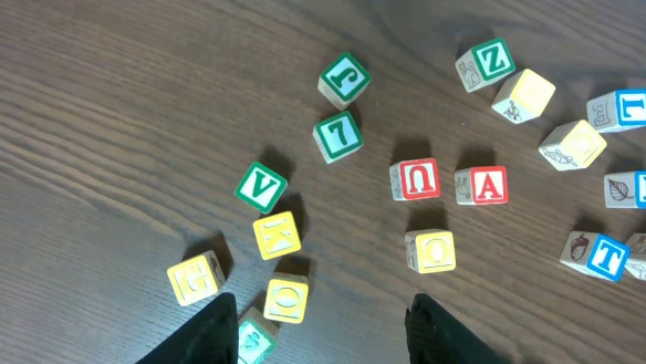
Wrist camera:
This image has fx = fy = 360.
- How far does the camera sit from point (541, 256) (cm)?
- 31.4 centimeters
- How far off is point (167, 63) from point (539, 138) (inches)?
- 13.0 inches
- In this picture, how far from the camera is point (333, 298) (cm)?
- 29.9 centimeters
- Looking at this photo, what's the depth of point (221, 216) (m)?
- 0.296 meters
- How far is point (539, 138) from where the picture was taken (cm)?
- 32.0 centimeters
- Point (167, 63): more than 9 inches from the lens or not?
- Yes
